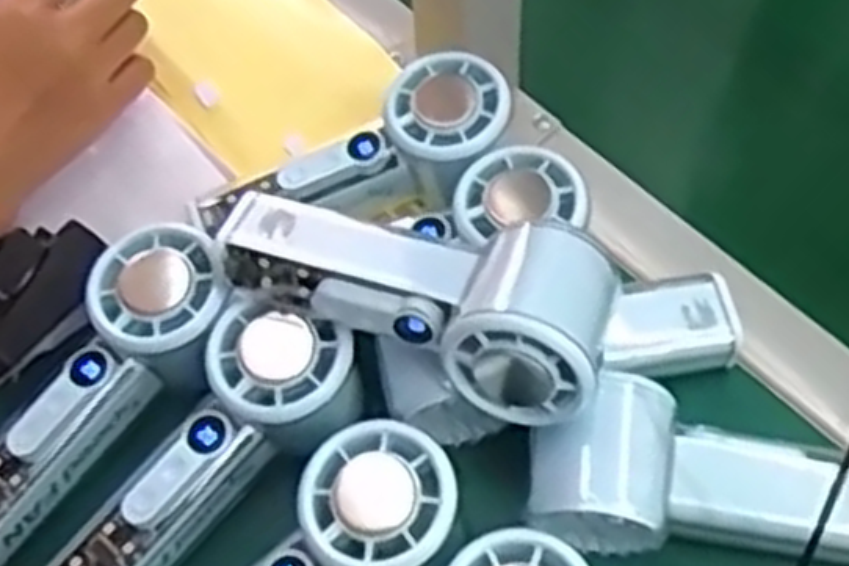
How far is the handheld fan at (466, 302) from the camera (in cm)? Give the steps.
Opposite edges: (216, 236), (609, 325)
True span: about 15.3 cm
Span in pixels = sqrt((609 - 216)^2 + (325 - 236)^2) = 403 px
Focal length: about 1150 px
Distance = focal length * true span / span in pixels = 1150 * 15.3 / 403 = 43.7 cm
